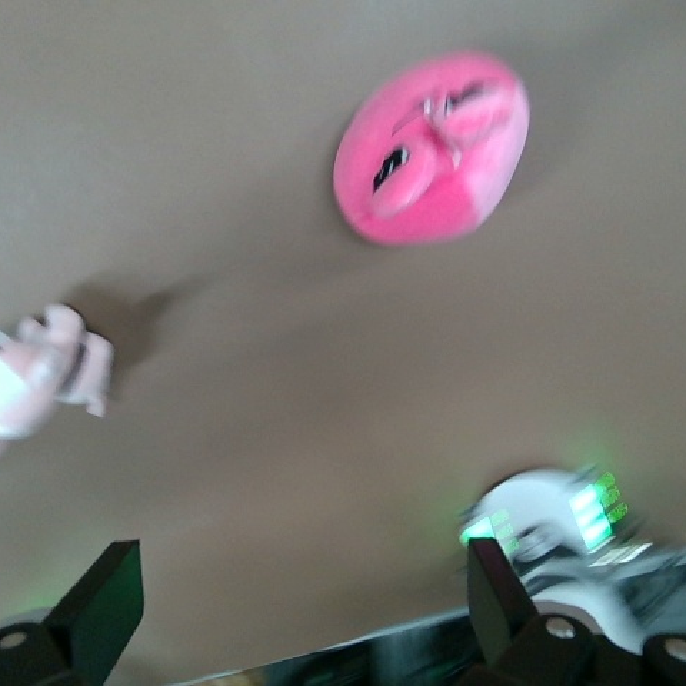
Input: Which direction and how far sideways to align the fingertips with the pink toy near column 429, row 150?
Output: 3.1 inches right
Input: wrist cam says up or down from the gripper's centerline for the pink toy near column 429, row 150?
Output: up
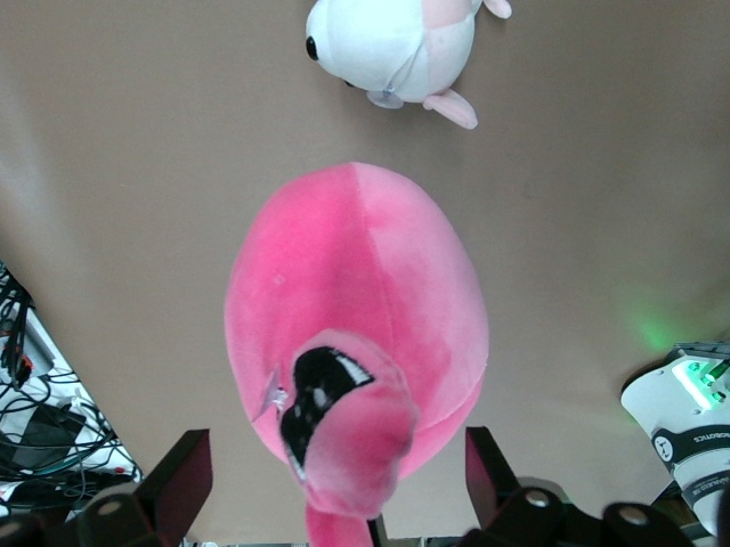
Input: wrist cam says up or down from the gripper's centerline for the pink toy near column 356, row 318?
Output: up
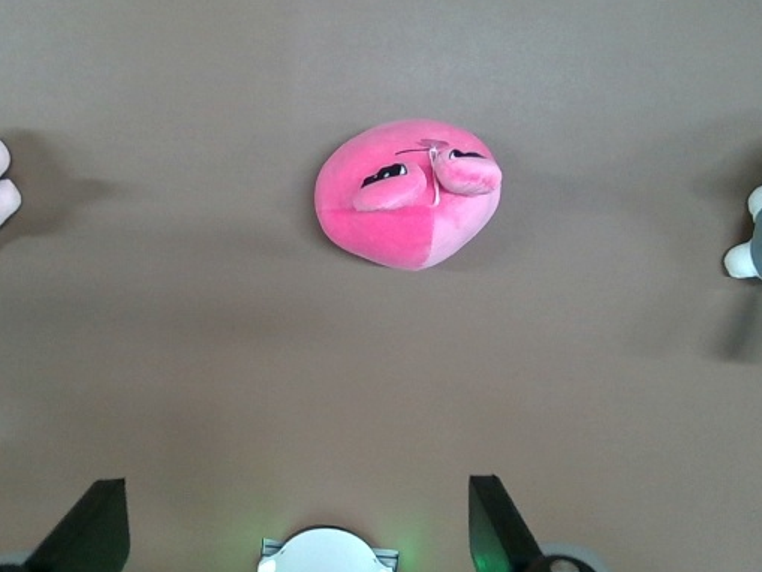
Input: wrist cam says up or down from the gripper's centerline for the pink toy near column 404, row 193?
Output: up
